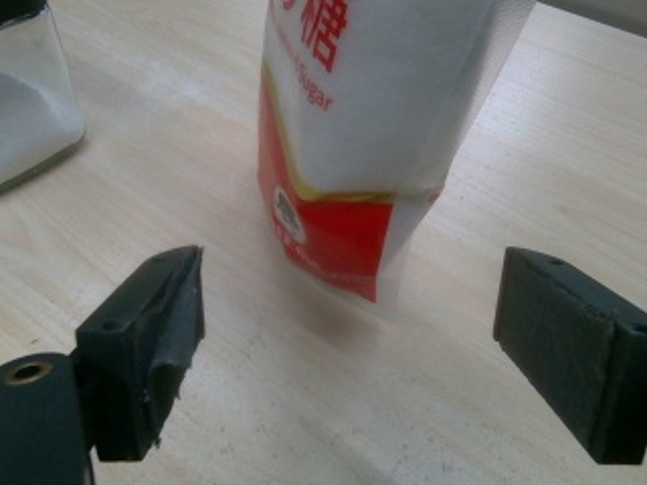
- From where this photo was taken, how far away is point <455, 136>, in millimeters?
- Depth: 113 mm.
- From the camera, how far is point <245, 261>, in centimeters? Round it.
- It's roughly 19 cm from the lens.
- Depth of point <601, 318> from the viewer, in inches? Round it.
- The depth is 3 in.
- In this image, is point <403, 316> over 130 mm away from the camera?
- yes
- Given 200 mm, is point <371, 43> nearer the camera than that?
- yes
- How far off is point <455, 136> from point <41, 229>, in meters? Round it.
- Estimated: 0.17 m.
